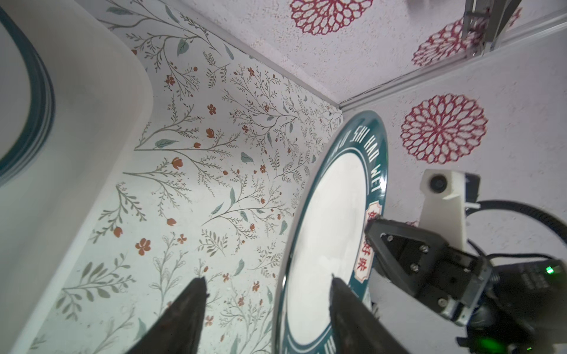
Q: Camera-to-spot at pixel column 296, row 150 range?
A: That's 49.8 centimetres.
Q: Let me know the depth of the spot at pixel column 338, row 73.
A: 62.1 centimetres or so.
Q: If I'm looking through this camera, how far away is the spot at pixel column 330, row 25?
A: Approximately 44.1 centimetres.
